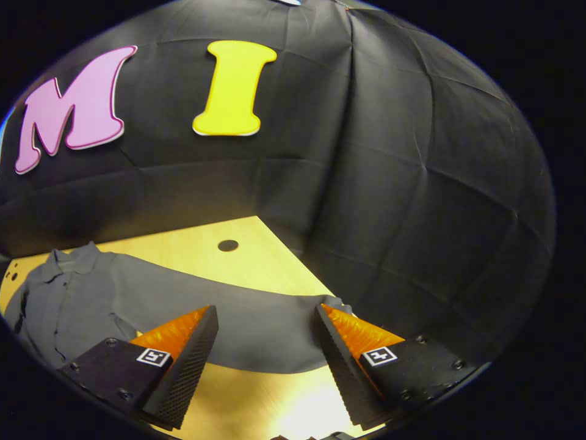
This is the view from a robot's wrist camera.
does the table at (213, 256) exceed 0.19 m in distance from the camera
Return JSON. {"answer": true}
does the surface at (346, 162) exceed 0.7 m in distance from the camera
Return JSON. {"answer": false}
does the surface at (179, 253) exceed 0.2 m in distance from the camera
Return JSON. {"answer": true}
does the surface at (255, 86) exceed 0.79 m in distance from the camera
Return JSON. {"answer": false}
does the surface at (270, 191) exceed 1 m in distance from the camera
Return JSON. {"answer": false}
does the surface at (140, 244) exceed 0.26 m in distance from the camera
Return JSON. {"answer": true}
